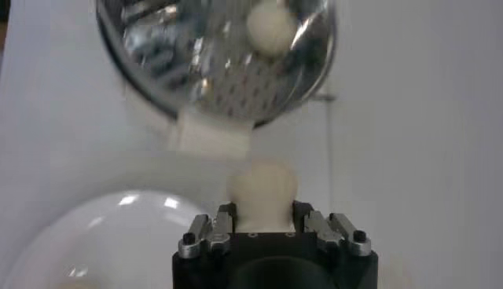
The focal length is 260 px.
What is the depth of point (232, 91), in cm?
35.5
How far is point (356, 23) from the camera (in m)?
0.555
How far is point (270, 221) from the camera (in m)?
0.216
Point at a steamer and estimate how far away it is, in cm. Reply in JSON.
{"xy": [216, 59], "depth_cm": 35.2}
